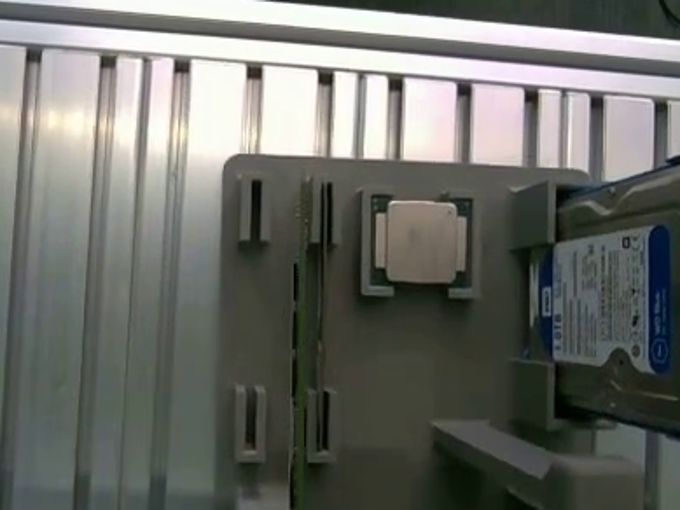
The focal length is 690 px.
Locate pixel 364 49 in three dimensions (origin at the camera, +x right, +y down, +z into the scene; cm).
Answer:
(1.3, -11.5, 39.6)

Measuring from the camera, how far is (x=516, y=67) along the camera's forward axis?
412 millimetres

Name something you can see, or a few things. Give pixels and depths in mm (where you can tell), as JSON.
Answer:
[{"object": "blue label", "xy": [596, 303], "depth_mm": 320}, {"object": "ram", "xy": [310, 334]}]

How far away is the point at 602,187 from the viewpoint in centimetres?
33.1

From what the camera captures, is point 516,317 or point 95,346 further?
point 516,317

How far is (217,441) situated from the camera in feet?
1.157

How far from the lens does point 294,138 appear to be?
0.382m

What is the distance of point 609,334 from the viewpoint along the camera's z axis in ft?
1.018

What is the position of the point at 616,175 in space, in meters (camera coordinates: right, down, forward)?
(0.158, -0.045, 0.417)

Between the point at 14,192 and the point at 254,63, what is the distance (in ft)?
0.484

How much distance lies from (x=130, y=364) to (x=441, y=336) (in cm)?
16.8

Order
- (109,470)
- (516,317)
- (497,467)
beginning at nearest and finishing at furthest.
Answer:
(497,467), (109,470), (516,317)

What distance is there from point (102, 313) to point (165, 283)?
3.7cm

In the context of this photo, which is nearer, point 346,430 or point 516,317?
point 346,430

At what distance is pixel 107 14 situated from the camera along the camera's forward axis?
0.369 m

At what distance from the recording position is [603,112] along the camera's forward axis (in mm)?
424

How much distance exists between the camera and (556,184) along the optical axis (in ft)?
1.188

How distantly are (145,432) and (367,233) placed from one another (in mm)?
157
